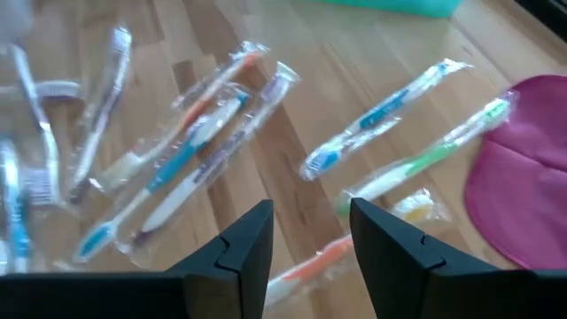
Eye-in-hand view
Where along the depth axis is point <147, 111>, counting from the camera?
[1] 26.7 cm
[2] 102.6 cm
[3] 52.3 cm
[1] 26.7 cm
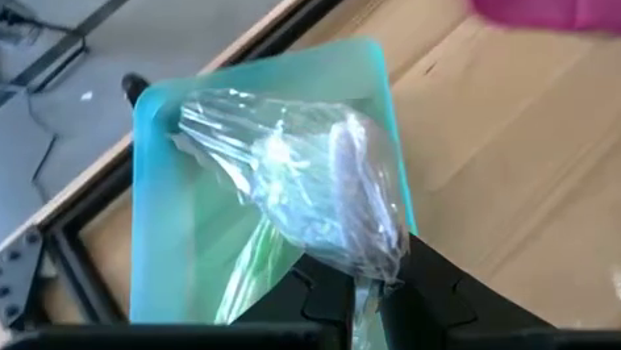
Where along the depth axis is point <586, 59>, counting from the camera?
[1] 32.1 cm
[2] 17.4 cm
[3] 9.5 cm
[1] 32.1 cm
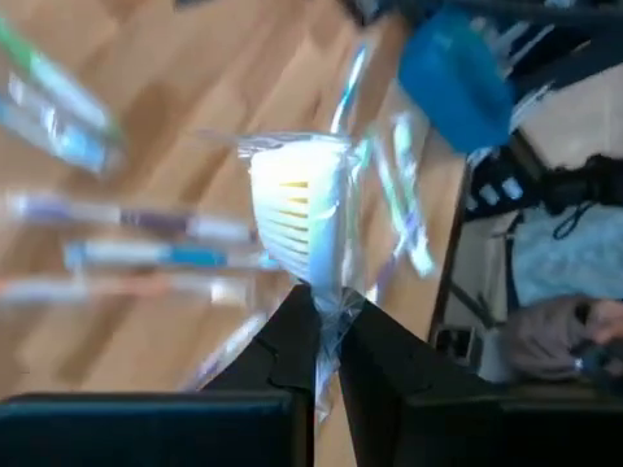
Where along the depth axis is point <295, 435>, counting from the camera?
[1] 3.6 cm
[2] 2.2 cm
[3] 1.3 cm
[1] 3.6 cm
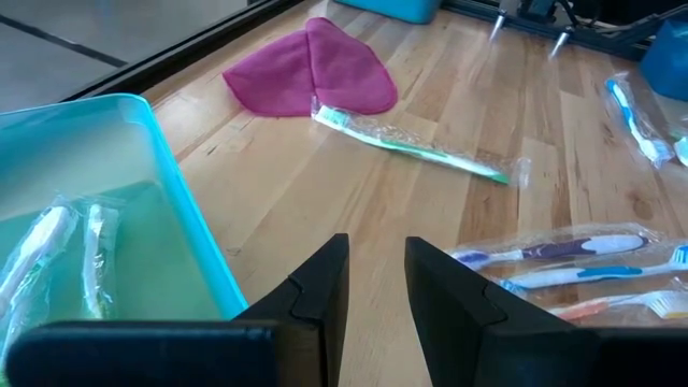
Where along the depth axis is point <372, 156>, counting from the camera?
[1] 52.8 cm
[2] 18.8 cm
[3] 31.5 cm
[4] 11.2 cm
[3] 31.5 cm
